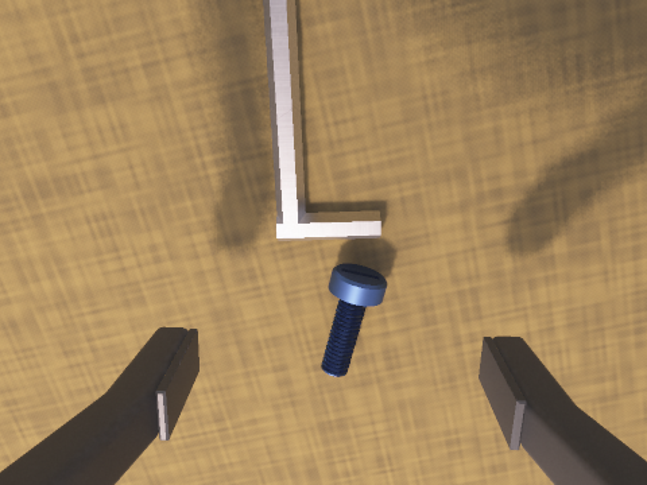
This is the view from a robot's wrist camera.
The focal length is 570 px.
Estimate how far from the lens pixel (433,144) is. Answer: Roughly 5.9in from the viewpoint.
Is it more than 2.7in from the camera to the bolt near (349,311)? Answer: yes
Find the depth of pixel (510,240). Answer: The depth is 6.2in.
Measure the hex key near (291,142) to pixel (433,144), straight line. Answer: My estimate is 1.5in.
what depth is pixel (368,57) at Answer: Roughly 5.6in.
How far off is the hex key near (291,142) from whoever took this picture? Answer: I'd say 5.6in.
